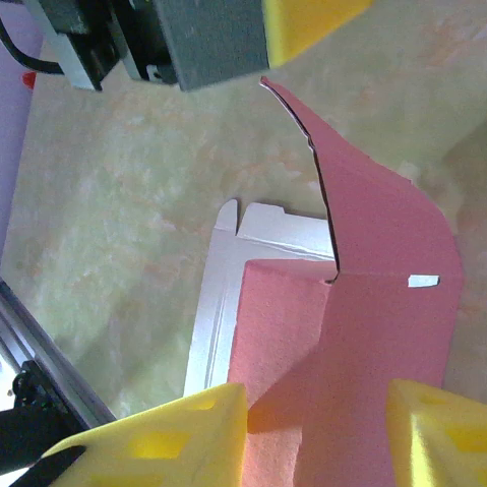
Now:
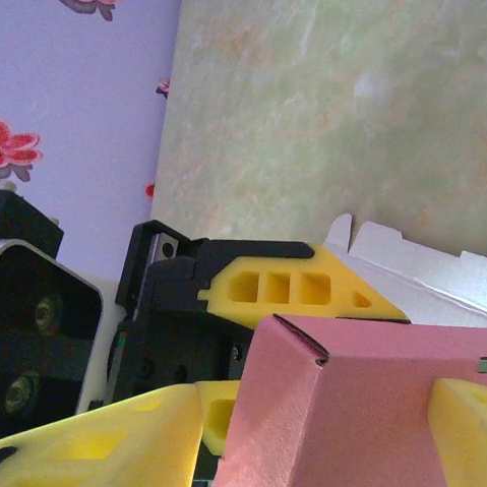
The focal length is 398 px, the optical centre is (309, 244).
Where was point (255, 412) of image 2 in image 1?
moved
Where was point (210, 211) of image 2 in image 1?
[114, 100]
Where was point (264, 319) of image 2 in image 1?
moved
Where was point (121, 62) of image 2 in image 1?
out of view
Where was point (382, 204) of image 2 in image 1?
[322, 86]
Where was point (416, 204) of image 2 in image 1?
[357, 86]
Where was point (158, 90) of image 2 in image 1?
out of view
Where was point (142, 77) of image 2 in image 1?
out of view
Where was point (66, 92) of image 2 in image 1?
out of view
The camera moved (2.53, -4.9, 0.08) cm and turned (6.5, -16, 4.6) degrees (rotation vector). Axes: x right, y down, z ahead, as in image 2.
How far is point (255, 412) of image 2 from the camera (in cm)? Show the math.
Same point in image 1: it moved, so can't triangulate
Depth by eye ~ 9.3 cm
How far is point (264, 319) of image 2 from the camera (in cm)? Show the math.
Same point in image 1: it moved, so can't triangulate
Depth by eye ~ 9.7 cm
